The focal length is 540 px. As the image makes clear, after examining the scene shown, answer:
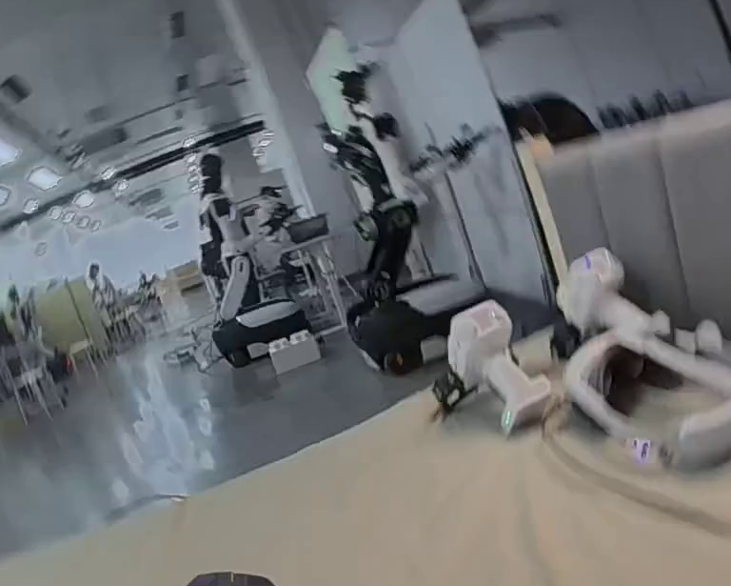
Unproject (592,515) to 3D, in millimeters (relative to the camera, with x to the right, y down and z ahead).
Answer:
(248, 221, 513)

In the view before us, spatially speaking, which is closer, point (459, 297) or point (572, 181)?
point (572, 181)

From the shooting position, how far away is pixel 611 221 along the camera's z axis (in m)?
0.890

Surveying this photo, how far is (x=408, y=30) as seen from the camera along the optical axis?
9.289ft

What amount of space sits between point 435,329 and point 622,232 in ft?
5.799

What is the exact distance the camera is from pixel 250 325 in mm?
3826

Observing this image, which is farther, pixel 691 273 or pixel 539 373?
pixel 539 373

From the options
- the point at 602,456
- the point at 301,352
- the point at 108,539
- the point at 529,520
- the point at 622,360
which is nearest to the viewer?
the point at 529,520

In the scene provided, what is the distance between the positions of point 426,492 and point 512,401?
19.0 centimetres

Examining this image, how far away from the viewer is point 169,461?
8.579ft

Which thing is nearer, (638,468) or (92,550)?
(638,468)

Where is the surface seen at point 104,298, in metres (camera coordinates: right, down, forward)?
(-3.263, 0.035, 6.241)

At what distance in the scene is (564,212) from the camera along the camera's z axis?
1006 millimetres

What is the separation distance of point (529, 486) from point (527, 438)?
114mm

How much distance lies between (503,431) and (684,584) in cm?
39.6

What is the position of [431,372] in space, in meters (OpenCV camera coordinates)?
(0.311, 0.357, 2.485)

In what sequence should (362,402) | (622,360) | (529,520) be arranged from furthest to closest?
(362,402)
(622,360)
(529,520)

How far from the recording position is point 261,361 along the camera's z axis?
3934mm

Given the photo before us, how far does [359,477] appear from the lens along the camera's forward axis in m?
0.779

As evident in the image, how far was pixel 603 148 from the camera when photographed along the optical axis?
0.845 metres

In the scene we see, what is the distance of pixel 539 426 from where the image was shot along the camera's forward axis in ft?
2.409

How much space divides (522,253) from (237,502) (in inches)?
91.21

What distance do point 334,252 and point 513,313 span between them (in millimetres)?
1943
